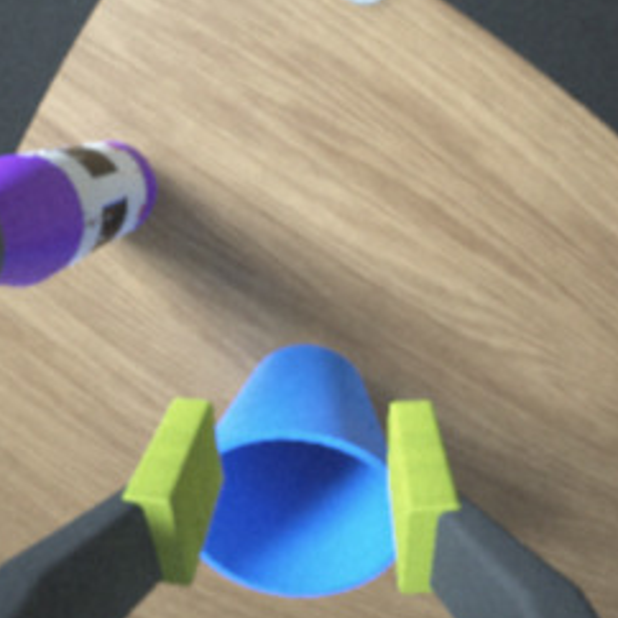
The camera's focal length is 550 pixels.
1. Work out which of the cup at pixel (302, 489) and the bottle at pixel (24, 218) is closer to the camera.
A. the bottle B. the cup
A
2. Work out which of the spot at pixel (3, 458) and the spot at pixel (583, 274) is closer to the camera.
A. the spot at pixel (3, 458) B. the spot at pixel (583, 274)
B
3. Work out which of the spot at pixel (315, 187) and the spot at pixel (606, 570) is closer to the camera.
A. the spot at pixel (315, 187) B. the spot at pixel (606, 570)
A
